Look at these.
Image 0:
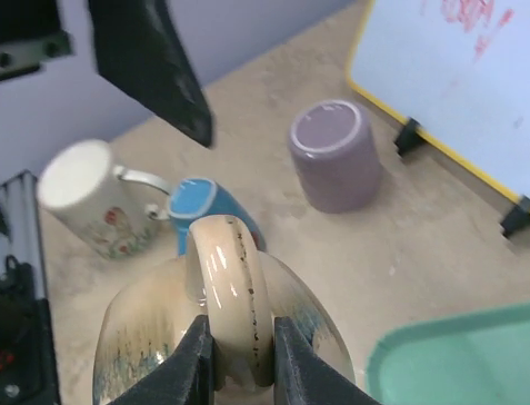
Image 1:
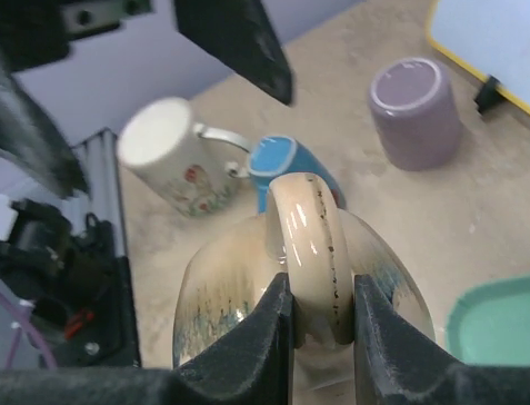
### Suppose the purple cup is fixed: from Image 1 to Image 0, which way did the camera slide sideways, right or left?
right

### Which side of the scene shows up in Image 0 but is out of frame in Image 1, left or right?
right

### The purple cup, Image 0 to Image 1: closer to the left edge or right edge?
right edge

